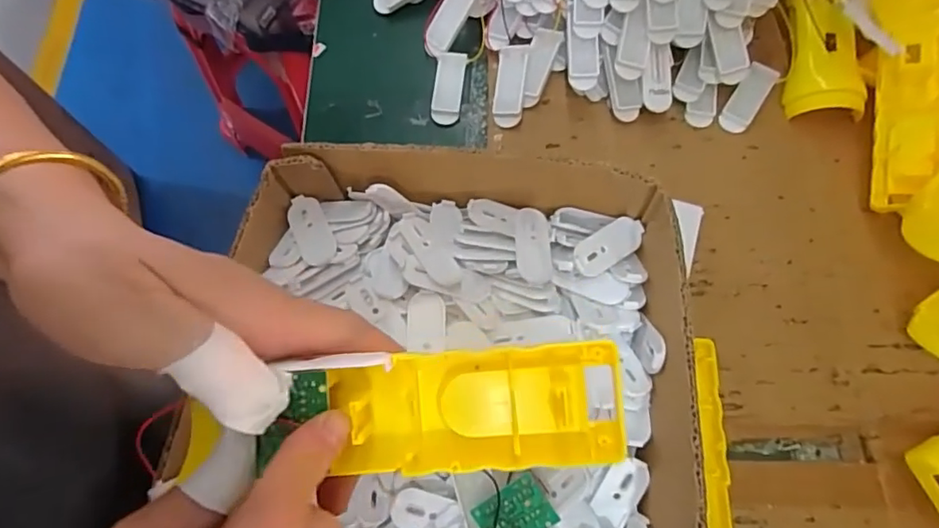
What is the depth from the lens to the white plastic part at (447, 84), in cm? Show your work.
Edges: (453, 52), (444, 125)
Actual size parallel to the image plane ≈ 5.4 cm
Size in pixels = √((453 - 444)² + (125 - 52)²) = 74 px
Focal length ≈ 550 px
Distance from the camera = focal length · actual size / size in pixels = 550 · 5.4 / 74 = 40.1 cm
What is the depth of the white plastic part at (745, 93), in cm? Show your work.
Edges: (768, 66), (727, 131)
Actual size parallel to the image plane ≈ 5.5 cm
Size in pixels = √((768 - 727)² + (131 - 66)²) = 77 px
Distance from the camera = focal length · actual size / size in pixels = 550 · 5.5 / 77 = 39.3 cm
